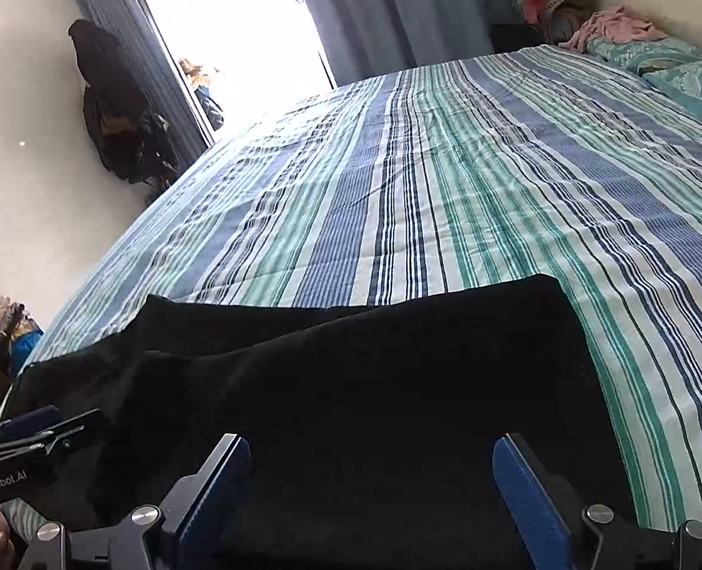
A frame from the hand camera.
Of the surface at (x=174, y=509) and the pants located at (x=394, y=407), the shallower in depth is the surface at (x=174, y=509).
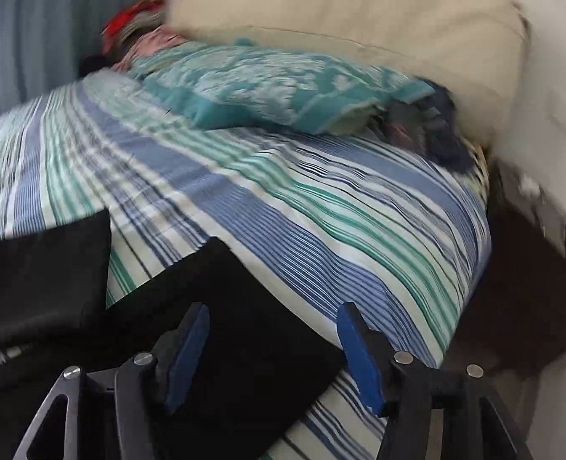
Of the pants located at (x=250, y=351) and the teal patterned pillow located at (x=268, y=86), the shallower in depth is the pants.
